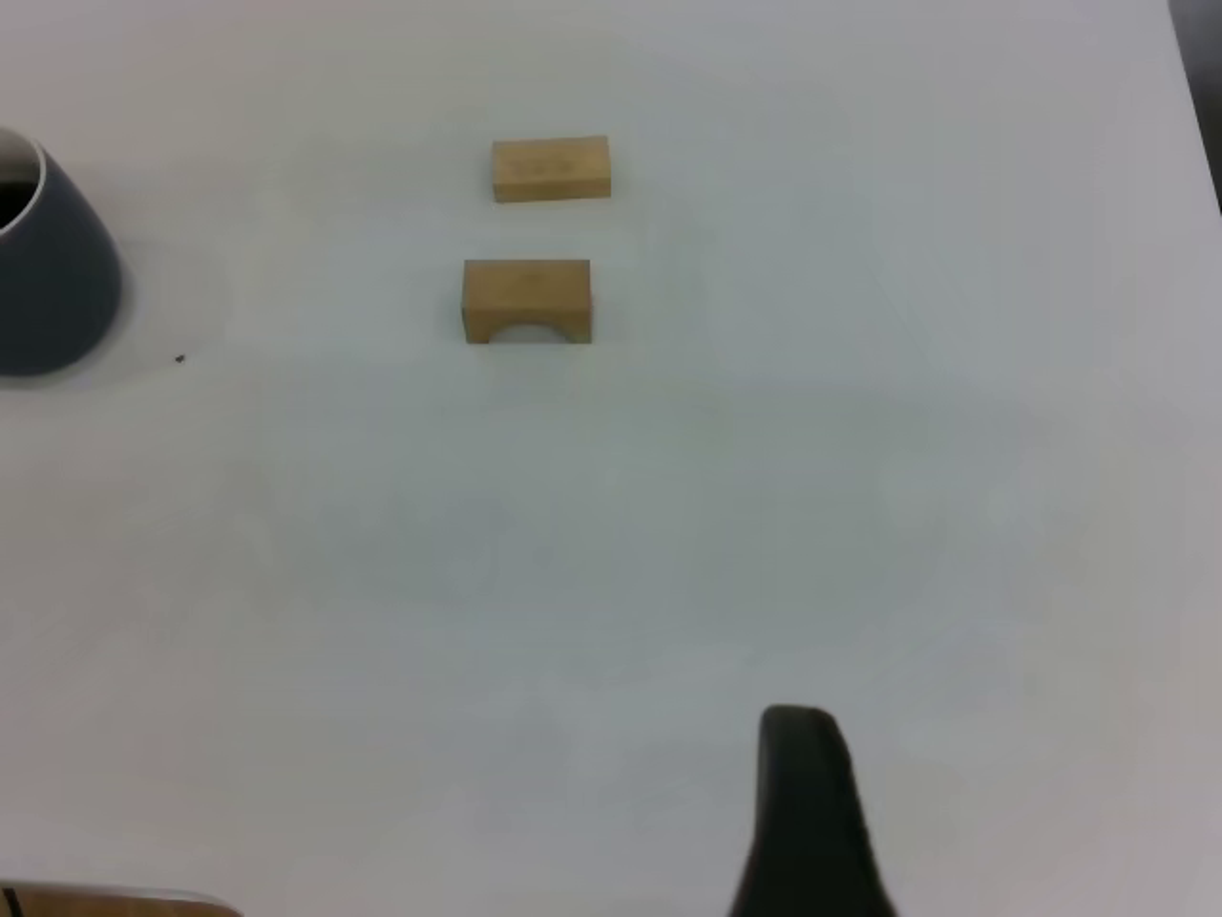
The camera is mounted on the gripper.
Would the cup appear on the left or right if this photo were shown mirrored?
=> Right.
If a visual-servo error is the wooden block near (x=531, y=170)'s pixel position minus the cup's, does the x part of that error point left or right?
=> Right.
